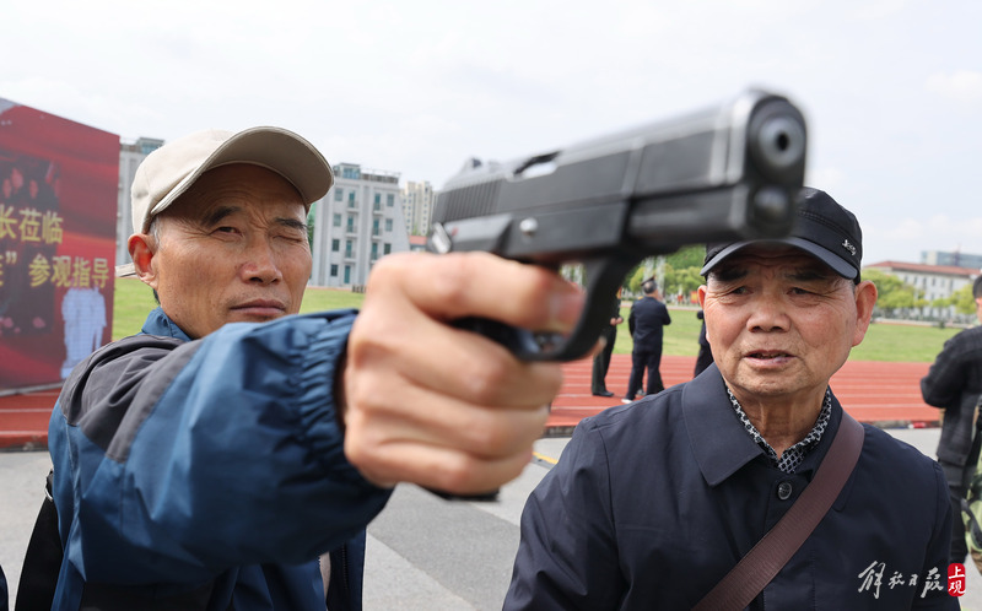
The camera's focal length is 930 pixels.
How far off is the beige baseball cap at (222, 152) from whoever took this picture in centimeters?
The beige baseball cap at (222, 152) has a depth from the camera of 90.9 cm.
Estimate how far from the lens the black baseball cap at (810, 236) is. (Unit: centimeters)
The distance between the lens and the black baseball cap at (810, 236) is 100.1 cm.
